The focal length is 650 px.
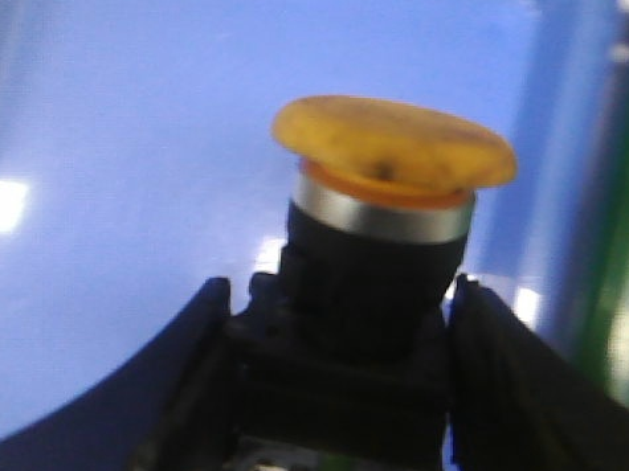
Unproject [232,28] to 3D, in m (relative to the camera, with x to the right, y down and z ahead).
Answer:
(-0.035, -0.087, 0.270)

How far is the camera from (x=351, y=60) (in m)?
0.265

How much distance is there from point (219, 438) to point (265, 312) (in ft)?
0.069

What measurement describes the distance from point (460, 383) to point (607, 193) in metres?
0.113

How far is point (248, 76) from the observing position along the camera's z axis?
0.269 m

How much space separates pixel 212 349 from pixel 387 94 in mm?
184

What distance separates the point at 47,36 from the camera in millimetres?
277

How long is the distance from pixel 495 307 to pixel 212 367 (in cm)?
4.7

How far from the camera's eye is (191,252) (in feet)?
0.885

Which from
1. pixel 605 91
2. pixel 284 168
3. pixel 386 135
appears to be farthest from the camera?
pixel 284 168

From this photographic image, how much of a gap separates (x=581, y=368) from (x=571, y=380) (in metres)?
0.116

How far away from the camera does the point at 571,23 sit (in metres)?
0.218

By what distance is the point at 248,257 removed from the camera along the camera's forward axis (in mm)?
267

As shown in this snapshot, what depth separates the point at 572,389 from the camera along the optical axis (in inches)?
3.34

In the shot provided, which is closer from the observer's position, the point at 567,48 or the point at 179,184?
the point at 567,48

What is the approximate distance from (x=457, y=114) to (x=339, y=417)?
0.582 ft

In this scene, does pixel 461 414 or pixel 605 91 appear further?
pixel 605 91

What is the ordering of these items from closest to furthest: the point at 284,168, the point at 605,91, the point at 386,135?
1. the point at 386,135
2. the point at 605,91
3. the point at 284,168

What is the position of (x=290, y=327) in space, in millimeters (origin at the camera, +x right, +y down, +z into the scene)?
(-4, 15, 111)

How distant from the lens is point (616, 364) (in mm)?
189

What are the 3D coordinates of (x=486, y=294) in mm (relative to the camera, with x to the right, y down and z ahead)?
(30, 10, 113)

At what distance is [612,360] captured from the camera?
0.189m

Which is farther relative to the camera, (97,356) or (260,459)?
(97,356)
